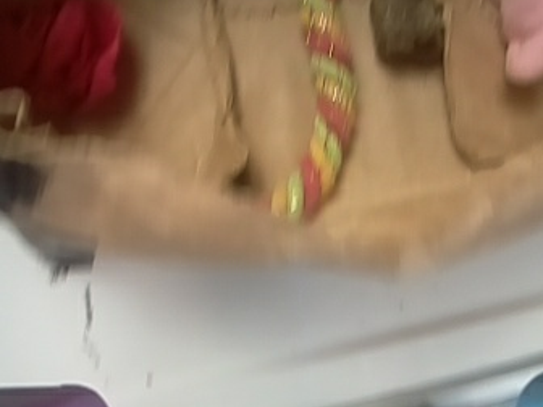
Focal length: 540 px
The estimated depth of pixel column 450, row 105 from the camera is 259mm.
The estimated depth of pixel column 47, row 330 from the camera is 262mm.
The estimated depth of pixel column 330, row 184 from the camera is 253mm.
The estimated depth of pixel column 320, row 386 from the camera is 260mm.
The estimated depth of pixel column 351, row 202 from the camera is 265mm.
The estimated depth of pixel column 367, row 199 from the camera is 264mm.
